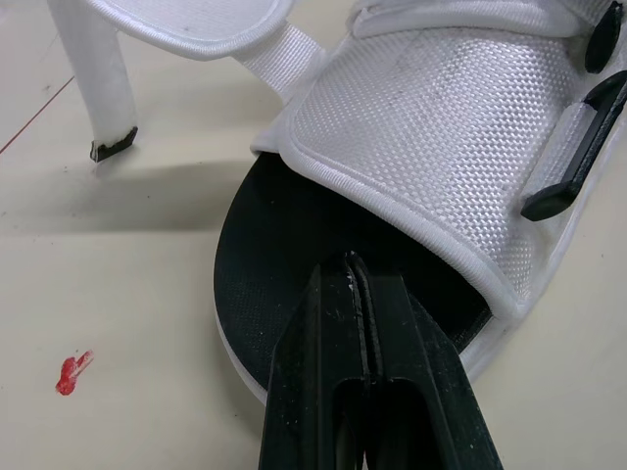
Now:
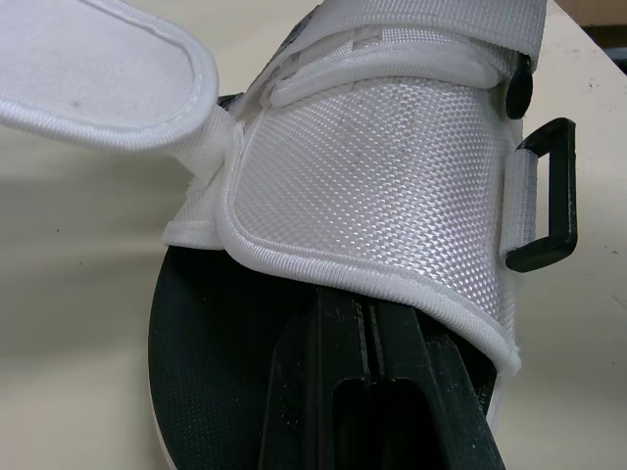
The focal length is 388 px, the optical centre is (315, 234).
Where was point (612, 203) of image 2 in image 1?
out of view
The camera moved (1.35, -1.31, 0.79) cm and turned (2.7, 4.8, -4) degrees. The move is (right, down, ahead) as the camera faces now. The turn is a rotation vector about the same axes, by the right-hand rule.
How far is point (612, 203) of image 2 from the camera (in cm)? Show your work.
Match in image 1: out of view, so can't triangulate
Depth ≈ 14.1 cm
